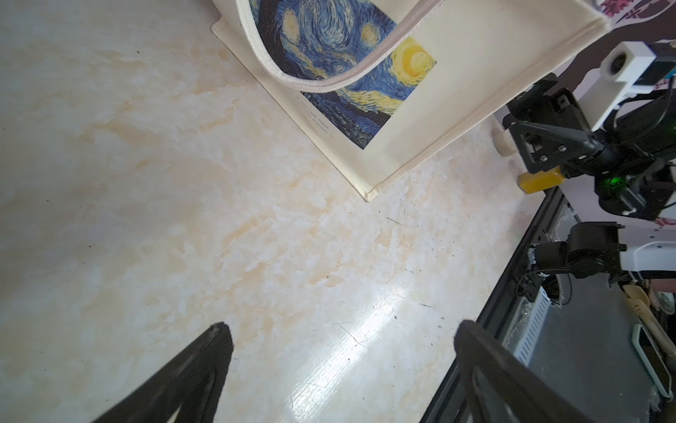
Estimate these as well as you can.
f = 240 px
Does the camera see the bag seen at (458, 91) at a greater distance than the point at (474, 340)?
Yes.
